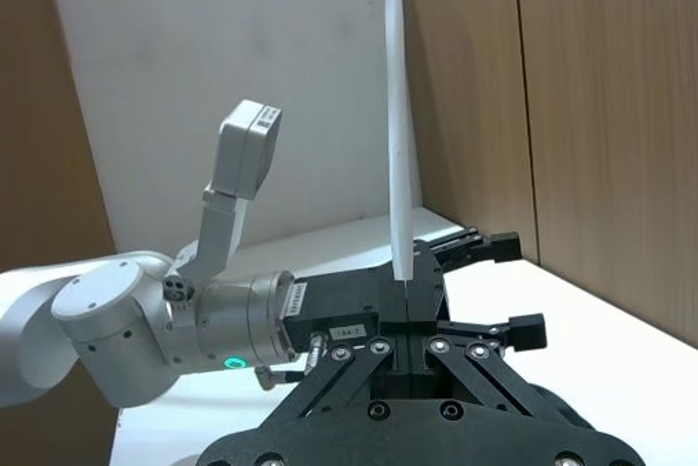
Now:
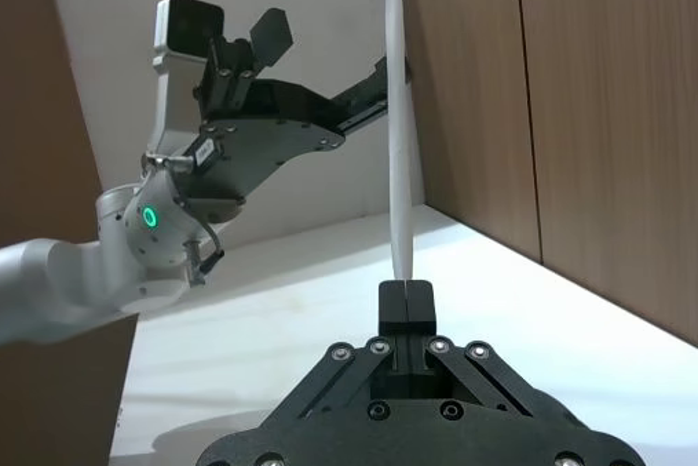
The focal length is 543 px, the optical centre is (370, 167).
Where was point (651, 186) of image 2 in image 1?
[648, 188]
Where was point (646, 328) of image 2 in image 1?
[643, 328]
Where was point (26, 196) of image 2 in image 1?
[25, 198]
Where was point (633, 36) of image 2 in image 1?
[630, 39]
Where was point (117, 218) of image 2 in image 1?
moved
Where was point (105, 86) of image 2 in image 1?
[104, 87]
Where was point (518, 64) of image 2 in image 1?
[516, 65]
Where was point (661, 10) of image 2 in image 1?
[658, 13]
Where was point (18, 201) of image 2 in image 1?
[17, 203]
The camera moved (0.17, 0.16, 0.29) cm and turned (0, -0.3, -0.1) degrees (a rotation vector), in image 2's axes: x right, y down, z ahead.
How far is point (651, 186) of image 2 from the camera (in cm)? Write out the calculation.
In image 1: (648, 188)
Lens distortion: small
Without the rotation = (648, 188) rotated by (0, 0.3, 0.1) degrees = (652, 189)
Parallax in y = 189 − 186 = 3 px, too small to triangulate
Depth ≈ 50.0 cm
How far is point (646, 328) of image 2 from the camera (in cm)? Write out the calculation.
In image 1: (643, 328)
Lens distortion: small
Without the rotation = (643, 328) rotated by (0, 0.3, 0.1) degrees = (646, 329)
Parallax in y = 329 − 328 = 1 px, too small to triangulate
Depth ≈ 52.4 cm
